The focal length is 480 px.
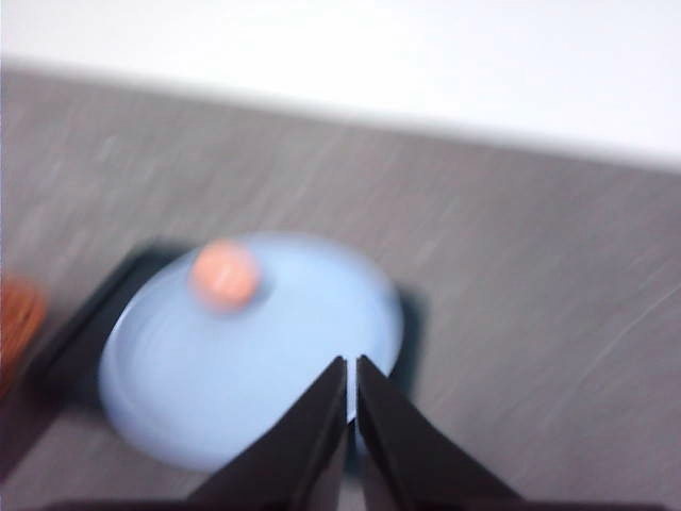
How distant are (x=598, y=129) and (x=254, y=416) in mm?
580

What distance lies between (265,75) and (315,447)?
2.288ft

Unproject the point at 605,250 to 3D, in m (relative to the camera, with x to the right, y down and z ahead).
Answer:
(0.262, -0.004, 0.495)

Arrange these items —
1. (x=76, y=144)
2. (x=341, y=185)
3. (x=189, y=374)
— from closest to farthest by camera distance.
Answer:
(x=189, y=374)
(x=341, y=185)
(x=76, y=144)

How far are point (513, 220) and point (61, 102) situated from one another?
64.9 cm

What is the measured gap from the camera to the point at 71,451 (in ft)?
0.98

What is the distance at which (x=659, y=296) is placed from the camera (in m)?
0.44

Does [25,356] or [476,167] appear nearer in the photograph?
[25,356]

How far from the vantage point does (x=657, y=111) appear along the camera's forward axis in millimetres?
614

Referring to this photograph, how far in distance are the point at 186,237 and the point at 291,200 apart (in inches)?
4.84

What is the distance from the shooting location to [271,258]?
41.8 cm

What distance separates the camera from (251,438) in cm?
30.7

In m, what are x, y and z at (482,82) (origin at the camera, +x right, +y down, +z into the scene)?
(0.176, -0.228, 0.641)

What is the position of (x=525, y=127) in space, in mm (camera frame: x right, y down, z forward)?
(241, -175, 664)

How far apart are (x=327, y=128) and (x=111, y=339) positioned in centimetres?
44.8

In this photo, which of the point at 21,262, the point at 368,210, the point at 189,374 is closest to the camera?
the point at 189,374

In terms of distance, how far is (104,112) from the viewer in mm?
685

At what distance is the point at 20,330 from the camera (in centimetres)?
29.5

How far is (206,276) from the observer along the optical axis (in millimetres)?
364

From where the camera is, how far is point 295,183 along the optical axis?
56.8cm

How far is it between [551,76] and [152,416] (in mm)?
593

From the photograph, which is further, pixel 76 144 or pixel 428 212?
pixel 76 144
